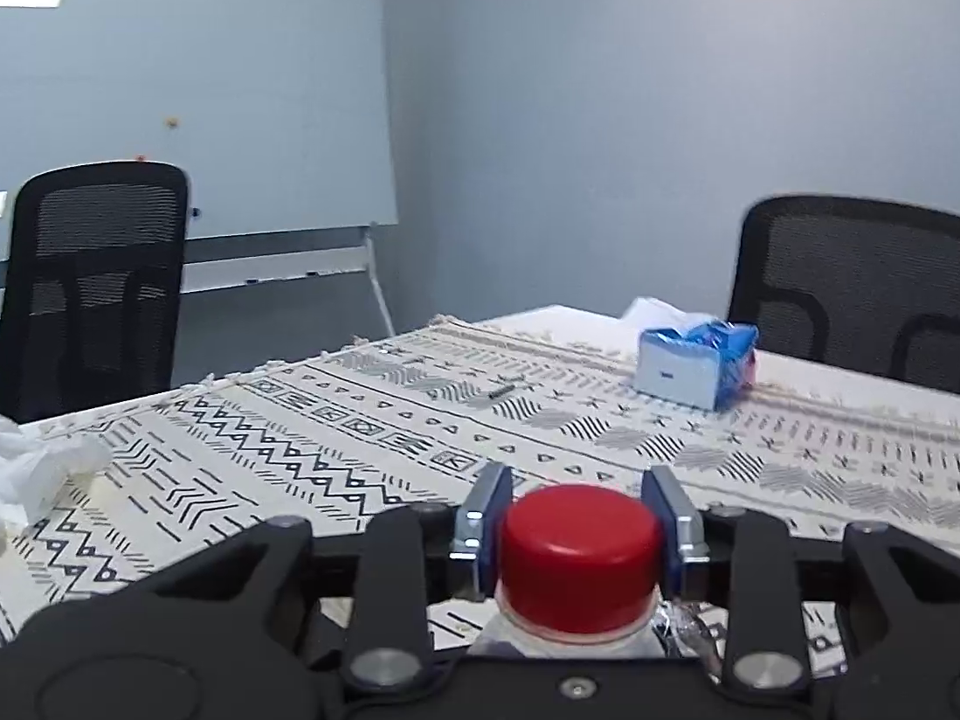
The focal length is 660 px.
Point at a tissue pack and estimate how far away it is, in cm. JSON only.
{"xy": [700, 367], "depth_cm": 71.5}
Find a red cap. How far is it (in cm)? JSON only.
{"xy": [578, 549], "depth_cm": 10.9}
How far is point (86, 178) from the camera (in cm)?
83.3
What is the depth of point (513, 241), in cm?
219.8
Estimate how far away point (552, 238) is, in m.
2.117
